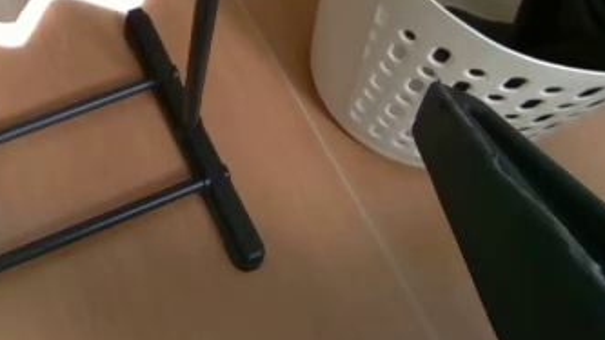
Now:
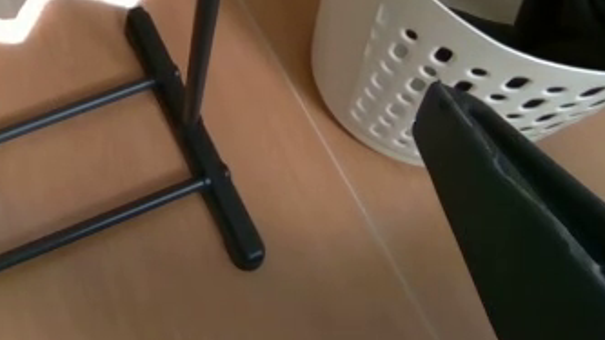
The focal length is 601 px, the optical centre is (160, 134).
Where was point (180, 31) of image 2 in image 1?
[180, 34]
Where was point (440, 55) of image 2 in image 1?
[438, 56]
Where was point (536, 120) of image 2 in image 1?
[535, 121]
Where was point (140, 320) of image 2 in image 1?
[140, 322]
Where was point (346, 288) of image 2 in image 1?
[345, 289]
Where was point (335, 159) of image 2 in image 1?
[334, 160]
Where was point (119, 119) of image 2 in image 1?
[118, 120]
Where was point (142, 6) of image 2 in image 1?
[143, 9]
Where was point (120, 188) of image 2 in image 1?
[120, 189]
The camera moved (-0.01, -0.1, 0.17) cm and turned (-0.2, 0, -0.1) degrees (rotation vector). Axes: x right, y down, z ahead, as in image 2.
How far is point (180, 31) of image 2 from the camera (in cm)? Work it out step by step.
Match in image 1: (180, 34)
Lens distortion: small
Without the rotation = (180, 34) rotated by (0.2, 0, 0.1) degrees = (180, 32)
Disparity in y = 32 − 31 = 1 px, too small to triangulate
Estimated depth ≈ 91.6 cm
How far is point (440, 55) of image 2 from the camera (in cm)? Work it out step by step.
Match in image 1: (438, 56)
Lens distortion: small
Without the rotation = (438, 56) rotated by (0.2, 0, 0.1) degrees = (438, 54)
Disparity in x = 438 − 440 = -2 px, too small to triangulate
Estimated depth ≈ 59.6 cm
